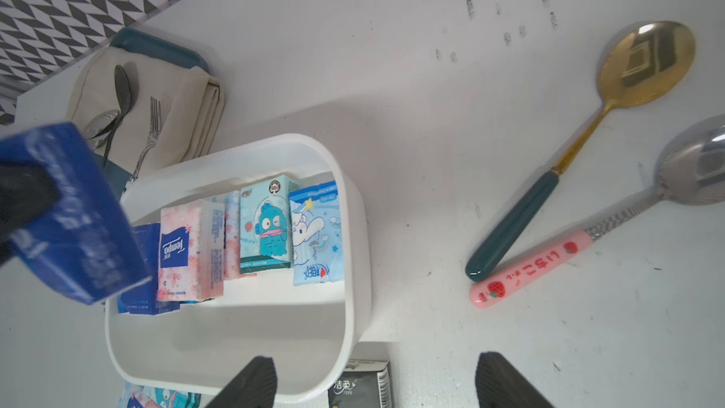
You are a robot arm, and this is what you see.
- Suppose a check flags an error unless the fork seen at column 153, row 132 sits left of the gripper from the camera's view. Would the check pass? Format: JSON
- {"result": "yes"}
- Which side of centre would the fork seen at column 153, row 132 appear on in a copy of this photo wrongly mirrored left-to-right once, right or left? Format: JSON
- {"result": "right"}
